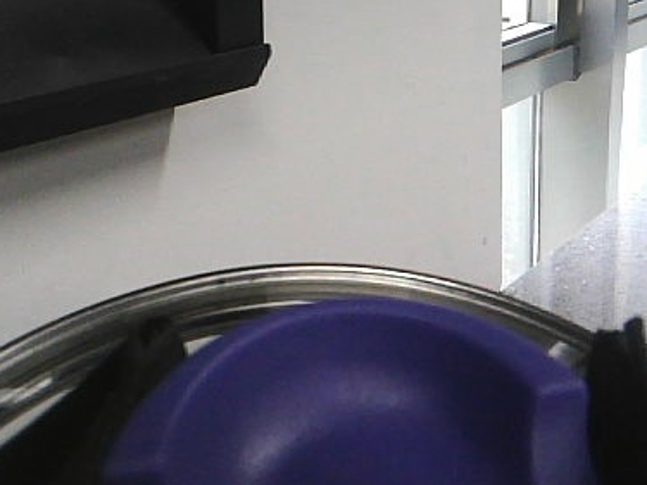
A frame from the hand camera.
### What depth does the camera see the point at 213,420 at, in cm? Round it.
10 centimeters

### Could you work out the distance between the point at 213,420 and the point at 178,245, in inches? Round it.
17 inches

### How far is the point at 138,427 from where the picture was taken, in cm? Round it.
9 centimeters

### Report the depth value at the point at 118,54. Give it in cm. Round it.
39 centimeters

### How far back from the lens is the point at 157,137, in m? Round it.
0.48 meters

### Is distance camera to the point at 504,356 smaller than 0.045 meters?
No

